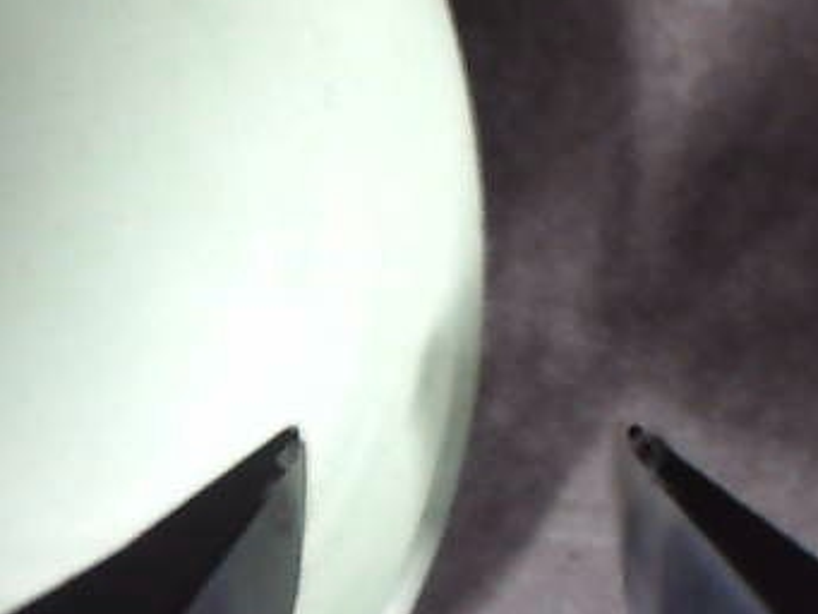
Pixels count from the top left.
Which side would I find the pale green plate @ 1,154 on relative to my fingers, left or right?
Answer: left
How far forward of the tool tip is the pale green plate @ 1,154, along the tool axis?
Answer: around 5.7cm
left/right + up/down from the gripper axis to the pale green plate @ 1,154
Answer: left by 7.8cm, up by 2.2cm
